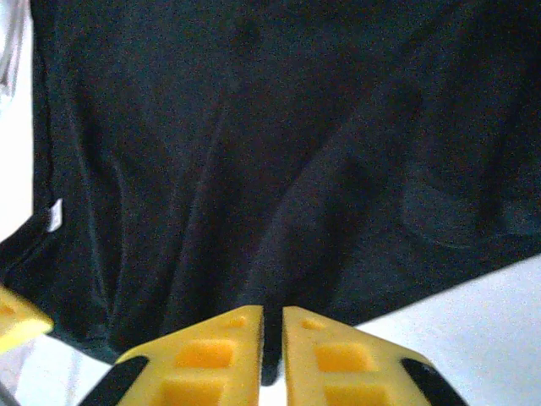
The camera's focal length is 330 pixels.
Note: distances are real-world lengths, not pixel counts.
Say how far pixel (497, 88) is from pixel (296, 41). Roughly 0.090 metres in a straight line.
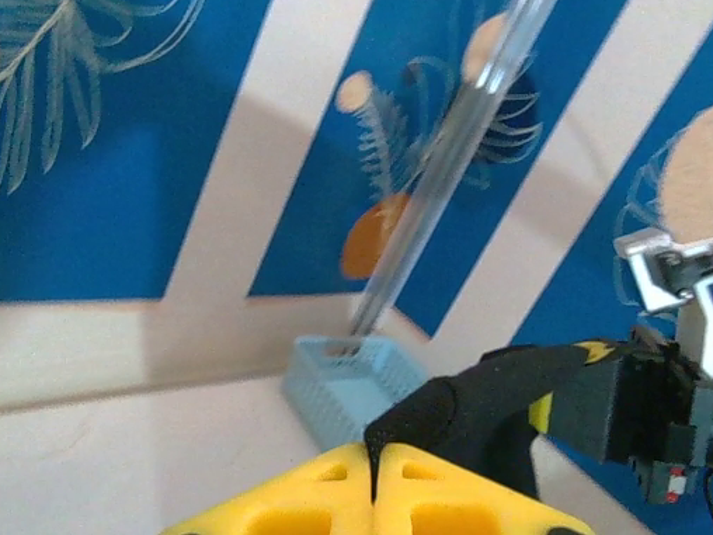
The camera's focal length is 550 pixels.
Say how far pixel (390, 134) is from pixel (160, 407). Roughly 0.472 metres in a straight line.
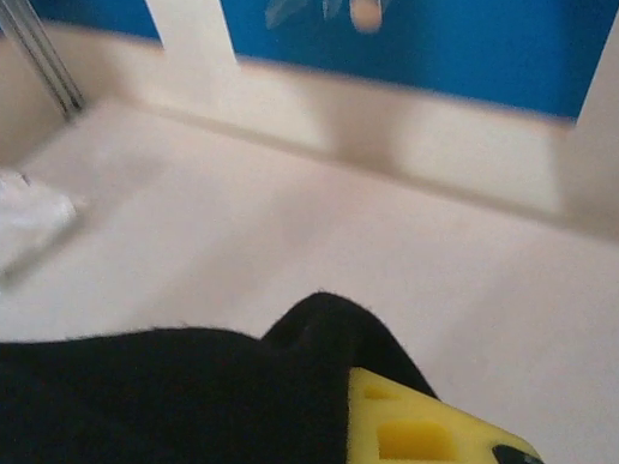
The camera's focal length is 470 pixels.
Say how far pixel (251, 272) is from pixel (294, 296). Roughly 0.063 metres in a straight line.
